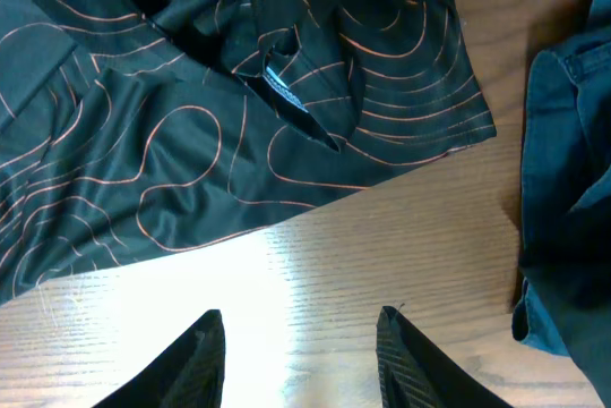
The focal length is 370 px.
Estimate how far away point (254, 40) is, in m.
0.205
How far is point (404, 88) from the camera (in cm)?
22.4
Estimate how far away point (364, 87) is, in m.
0.221
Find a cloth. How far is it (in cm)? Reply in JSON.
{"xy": [590, 309], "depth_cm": 19.5}
